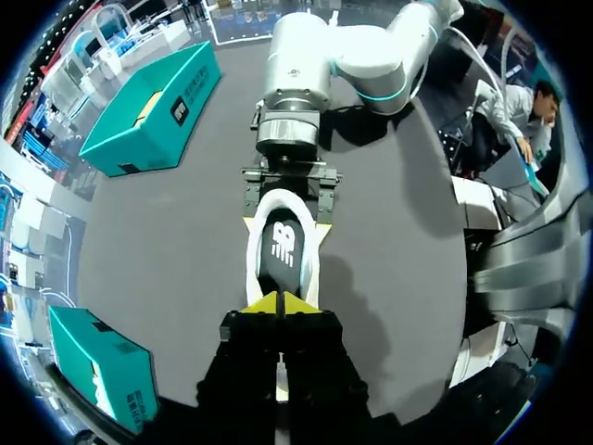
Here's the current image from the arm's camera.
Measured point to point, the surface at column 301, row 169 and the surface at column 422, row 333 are 13 inches apart.
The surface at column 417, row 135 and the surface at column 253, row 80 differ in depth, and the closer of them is the surface at column 417, row 135.
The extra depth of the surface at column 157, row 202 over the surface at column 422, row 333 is 4 inches.
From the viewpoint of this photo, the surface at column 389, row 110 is 11 inches away.
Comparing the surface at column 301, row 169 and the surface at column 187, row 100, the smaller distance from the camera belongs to the surface at column 301, row 169.
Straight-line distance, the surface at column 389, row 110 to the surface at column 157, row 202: 19 inches.
